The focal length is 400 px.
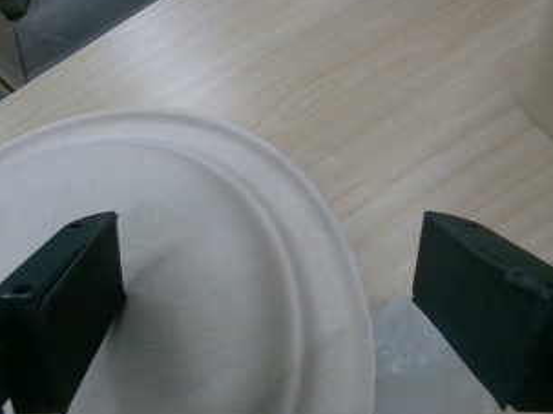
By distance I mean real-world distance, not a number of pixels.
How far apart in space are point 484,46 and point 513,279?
6.61 inches

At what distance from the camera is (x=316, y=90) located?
0.695ft

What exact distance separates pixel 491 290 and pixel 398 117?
0.130 m

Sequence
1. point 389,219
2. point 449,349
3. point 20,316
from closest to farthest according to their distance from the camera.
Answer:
point 20,316, point 449,349, point 389,219

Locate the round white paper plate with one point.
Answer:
(154, 263)

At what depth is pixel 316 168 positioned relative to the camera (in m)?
0.189

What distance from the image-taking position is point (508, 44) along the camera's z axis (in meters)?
0.198

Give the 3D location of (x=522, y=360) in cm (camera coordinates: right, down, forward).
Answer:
(4.1, 2.6, 7.0)

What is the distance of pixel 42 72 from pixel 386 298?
1.686 m

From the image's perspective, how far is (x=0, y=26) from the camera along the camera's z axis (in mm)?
1517

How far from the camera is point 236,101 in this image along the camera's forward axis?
0.222 metres

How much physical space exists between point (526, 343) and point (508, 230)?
0.100 metres

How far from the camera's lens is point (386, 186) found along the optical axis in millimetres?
177

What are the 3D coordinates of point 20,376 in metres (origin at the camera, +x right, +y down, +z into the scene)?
(-0.043, 0.029, 0.062)

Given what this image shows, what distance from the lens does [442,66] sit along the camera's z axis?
20.1 centimetres

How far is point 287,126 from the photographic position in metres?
0.205

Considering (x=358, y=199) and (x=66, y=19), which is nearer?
(x=358, y=199)

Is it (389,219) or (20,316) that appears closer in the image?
(20,316)
